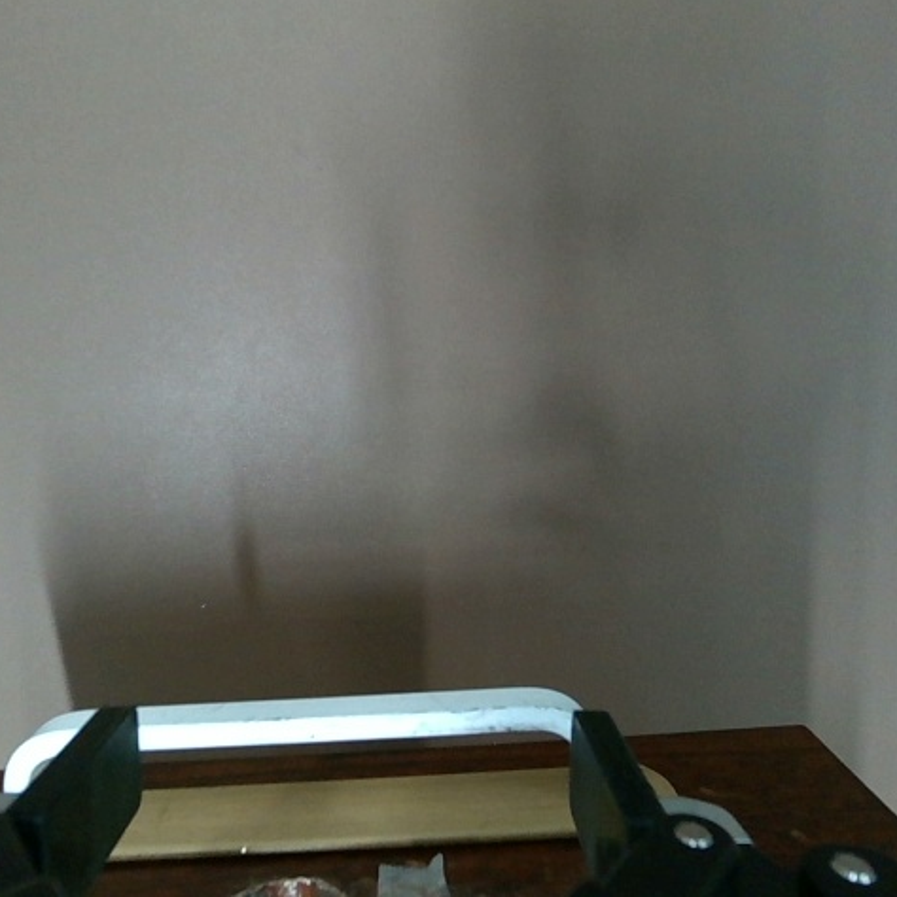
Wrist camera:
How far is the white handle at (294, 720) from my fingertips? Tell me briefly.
Distance from the claw tips to the white handle at (294, 720) is estimated at 45 millimetres.

